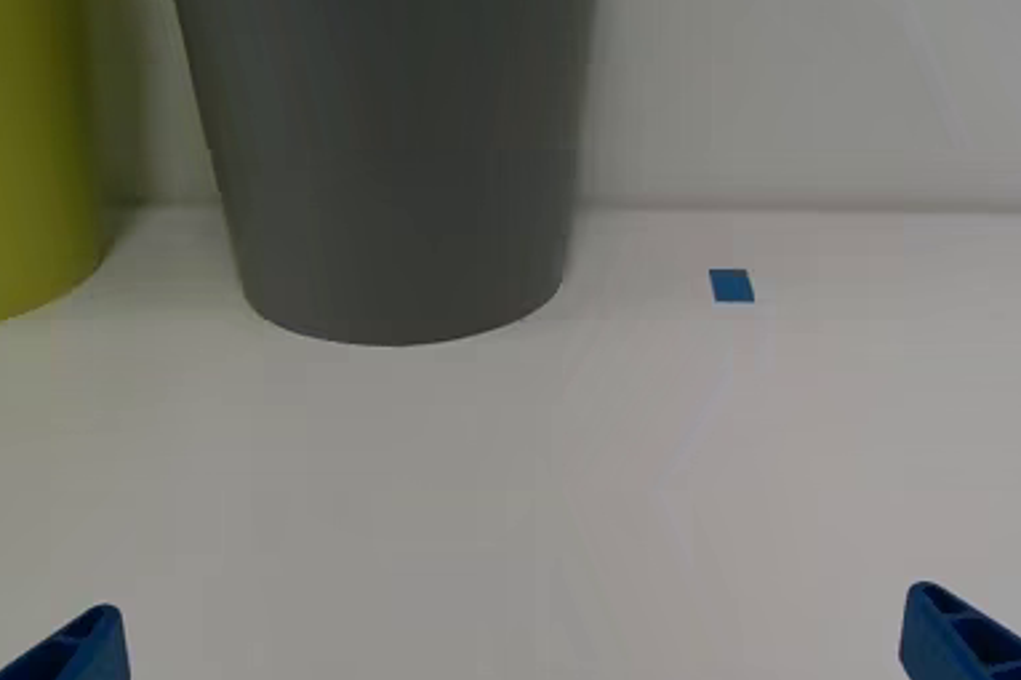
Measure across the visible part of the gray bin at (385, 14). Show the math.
True span: about 16.2 cm
Opposite edges: (187, 45), (587, 45)
Apparent span = 587 - 187 = 400 px
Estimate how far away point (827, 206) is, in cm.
60.3
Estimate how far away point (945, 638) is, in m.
0.136
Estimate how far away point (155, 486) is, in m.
0.357
